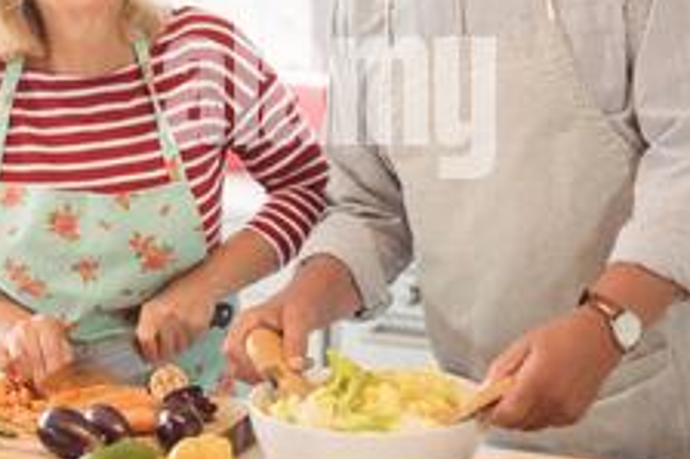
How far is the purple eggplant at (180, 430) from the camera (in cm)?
156.0
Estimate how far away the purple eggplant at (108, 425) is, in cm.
153.3
